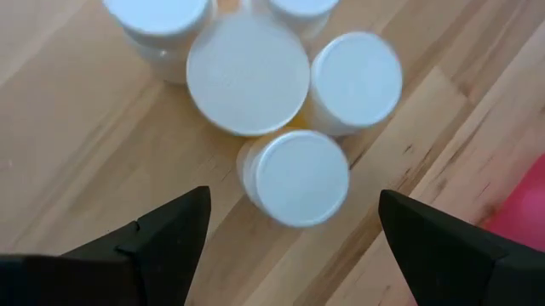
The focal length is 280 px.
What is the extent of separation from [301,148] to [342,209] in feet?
0.308

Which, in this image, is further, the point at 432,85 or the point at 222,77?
the point at 432,85

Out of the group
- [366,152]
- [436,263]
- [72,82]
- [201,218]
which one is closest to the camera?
[436,263]

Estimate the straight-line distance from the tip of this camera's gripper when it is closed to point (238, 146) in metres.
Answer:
0.069

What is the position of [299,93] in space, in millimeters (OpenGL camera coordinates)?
(9, 23, -103)

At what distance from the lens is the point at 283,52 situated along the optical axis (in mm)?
102

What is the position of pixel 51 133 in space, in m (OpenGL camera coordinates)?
(-0.120, 0.012, -0.146)

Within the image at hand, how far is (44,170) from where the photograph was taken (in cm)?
14.6

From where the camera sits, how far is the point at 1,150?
0.466 ft

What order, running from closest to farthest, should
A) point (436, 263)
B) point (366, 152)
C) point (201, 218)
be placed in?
point (436, 263) → point (201, 218) → point (366, 152)

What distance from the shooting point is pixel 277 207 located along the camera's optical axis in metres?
0.099

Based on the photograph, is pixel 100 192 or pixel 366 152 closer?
pixel 100 192

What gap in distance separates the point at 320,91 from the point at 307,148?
0.070 ft

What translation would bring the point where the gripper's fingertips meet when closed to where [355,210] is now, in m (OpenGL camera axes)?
(0.043, -0.017, -0.071)

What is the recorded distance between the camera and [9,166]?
14.3cm

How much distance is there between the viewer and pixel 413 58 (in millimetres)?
185

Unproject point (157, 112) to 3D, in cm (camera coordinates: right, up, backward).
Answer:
(-6.6, 2.4, -15.6)

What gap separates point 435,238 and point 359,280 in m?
0.124

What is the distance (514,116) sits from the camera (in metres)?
0.202

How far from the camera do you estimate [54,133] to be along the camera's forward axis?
146 mm

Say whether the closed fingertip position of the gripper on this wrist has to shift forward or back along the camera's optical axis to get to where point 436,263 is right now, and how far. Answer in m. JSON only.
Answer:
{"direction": "back", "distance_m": 0.034}

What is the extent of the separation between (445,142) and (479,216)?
6.2 cm

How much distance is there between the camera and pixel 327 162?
0.102 meters

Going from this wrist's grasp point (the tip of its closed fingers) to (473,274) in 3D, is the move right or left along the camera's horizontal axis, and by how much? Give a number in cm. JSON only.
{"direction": "right", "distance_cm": 3.7}

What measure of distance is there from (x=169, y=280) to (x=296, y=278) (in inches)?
4.64

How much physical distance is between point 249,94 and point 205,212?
46 millimetres

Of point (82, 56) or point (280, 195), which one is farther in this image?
point (82, 56)
